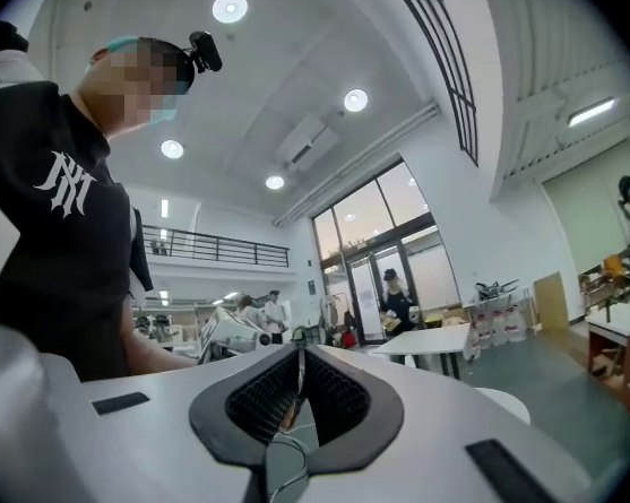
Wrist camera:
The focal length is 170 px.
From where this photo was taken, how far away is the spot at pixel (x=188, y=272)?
362.8 centimeters
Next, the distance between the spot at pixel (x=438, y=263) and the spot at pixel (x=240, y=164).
597.4 centimeters
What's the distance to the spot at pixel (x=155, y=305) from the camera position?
385.2 centimeters
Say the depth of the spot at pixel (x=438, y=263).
335.1 centimeters
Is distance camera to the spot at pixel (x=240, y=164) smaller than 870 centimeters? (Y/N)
Y
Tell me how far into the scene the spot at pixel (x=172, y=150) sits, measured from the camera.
279.4 centimeters
